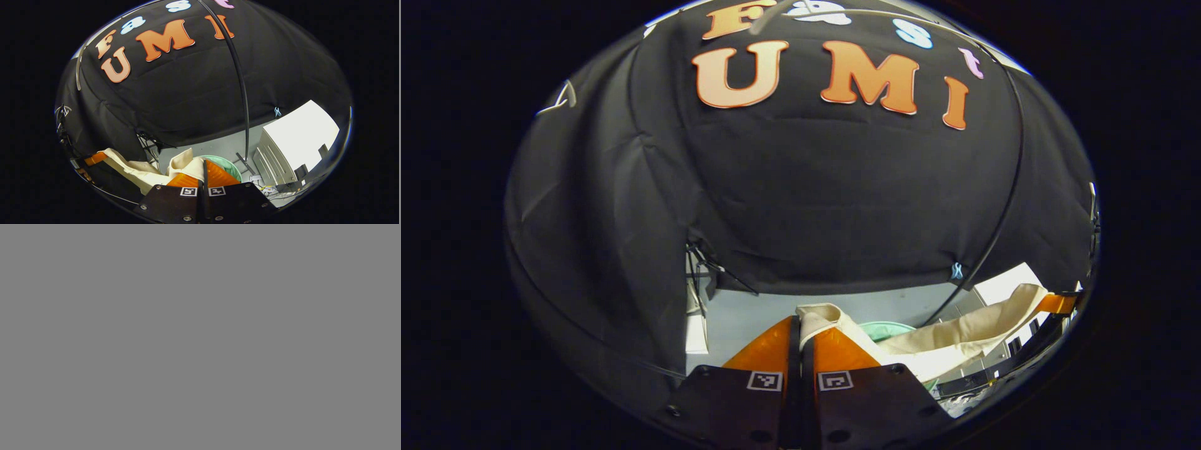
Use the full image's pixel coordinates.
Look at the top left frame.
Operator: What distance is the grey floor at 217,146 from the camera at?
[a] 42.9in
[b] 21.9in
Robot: a
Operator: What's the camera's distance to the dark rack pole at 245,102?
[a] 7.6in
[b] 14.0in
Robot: b
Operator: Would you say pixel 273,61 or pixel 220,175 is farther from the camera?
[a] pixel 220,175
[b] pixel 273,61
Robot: b
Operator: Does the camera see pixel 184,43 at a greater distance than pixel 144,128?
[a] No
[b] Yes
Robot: a
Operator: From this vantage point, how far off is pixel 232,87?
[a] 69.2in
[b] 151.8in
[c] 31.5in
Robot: c
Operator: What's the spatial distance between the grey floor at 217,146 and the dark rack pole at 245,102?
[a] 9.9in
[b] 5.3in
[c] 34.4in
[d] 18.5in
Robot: c
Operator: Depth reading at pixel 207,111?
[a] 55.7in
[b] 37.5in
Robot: b
